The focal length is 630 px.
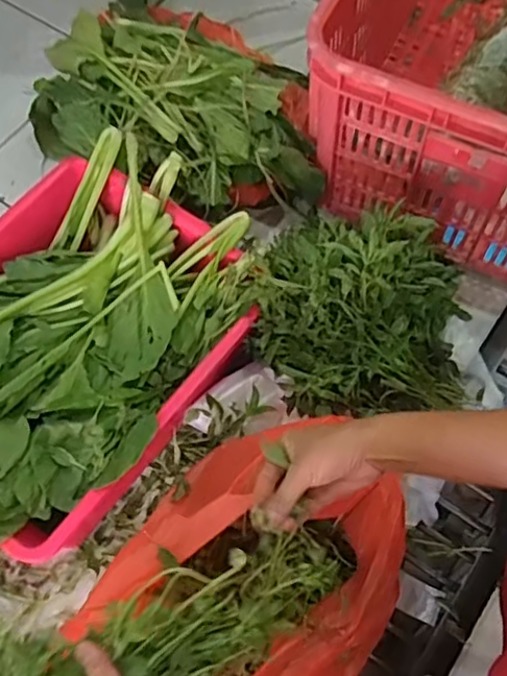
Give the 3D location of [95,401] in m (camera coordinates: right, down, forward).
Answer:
(-0.164, 0.067, 0.659)

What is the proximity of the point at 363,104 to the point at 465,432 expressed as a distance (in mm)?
436

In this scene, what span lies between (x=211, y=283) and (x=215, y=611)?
1.245ft

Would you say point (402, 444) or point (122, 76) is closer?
point (402, 444)

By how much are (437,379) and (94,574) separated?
45.4 centimetres

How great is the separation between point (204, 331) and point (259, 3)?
735 millimetres

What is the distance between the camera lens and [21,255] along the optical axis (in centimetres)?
77.7

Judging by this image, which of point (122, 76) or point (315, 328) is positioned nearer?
point (315, 328)

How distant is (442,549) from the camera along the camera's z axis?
0.696 m

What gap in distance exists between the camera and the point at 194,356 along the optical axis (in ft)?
2.320

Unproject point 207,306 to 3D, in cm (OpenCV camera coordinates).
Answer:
(-5.2, -3.4, 71.9)

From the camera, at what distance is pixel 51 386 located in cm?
69.8

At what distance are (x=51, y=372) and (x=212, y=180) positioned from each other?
1.057 feet

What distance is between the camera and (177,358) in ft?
2.312

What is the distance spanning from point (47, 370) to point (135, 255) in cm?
16.3

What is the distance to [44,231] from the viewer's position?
79.2 centimetres

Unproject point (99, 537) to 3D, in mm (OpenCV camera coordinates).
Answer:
(-176, 230, 710)

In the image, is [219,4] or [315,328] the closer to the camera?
[315,328]

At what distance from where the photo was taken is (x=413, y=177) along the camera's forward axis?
0.790 m

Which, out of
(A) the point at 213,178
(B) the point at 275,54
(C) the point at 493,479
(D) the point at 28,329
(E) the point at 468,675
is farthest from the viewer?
(B) the point at 275,54

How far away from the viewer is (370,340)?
0.672m

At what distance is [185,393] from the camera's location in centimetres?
65.7

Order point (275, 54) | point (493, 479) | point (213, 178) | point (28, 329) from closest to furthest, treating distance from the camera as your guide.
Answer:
point (493, 479)
point (28, 329)
point (213, 178)
point (275, 54)
